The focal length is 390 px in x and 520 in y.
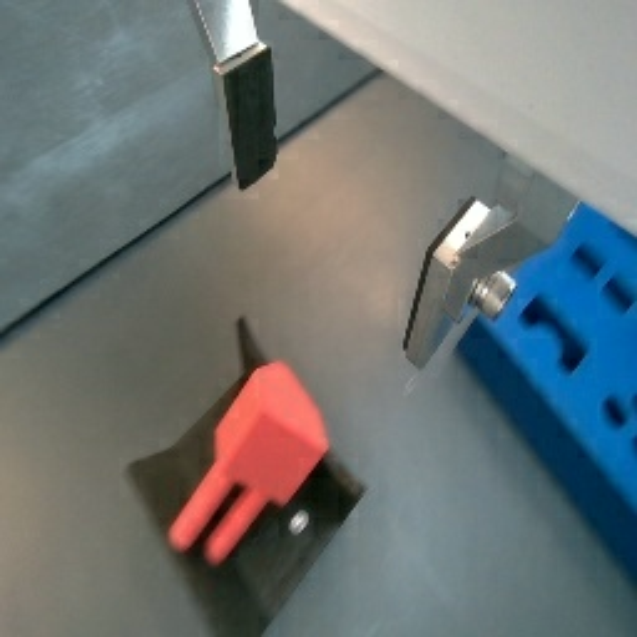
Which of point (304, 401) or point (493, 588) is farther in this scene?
point (493, 588)

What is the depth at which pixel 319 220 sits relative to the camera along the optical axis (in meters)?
0.40

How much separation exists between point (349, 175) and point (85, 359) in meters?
0.29

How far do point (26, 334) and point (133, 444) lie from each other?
0.12 m

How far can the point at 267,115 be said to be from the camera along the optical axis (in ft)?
0.48

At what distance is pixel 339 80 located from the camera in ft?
1.56

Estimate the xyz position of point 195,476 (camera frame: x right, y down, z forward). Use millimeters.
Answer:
(-87, 89, 291)

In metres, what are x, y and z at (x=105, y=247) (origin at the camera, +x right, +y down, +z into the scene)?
(-0.190, -0.049, 0.356)

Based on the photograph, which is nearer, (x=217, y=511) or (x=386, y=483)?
(x=217, y=511)

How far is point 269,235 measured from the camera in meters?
0.39

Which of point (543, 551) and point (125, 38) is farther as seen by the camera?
point (125, 38)

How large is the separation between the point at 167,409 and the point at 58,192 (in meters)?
0.17

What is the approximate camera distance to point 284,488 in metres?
0.24

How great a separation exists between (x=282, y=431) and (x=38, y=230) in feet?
0.87

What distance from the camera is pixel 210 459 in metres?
0.30

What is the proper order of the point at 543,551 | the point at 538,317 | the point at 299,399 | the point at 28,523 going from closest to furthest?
the point at 299,399 < the point at 28,523 < the point at 543,551 < the point at 538,317

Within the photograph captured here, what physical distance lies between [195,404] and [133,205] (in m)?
0.16

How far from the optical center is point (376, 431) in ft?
1.06

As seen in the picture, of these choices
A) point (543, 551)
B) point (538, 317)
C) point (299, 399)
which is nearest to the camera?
point (299, 399)

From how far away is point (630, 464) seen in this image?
278 mm

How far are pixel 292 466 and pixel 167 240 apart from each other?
0.759ft

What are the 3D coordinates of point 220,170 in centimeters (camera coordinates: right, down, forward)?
(-9.5, -11.6, 40.5)

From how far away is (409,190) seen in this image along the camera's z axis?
432 millimetres
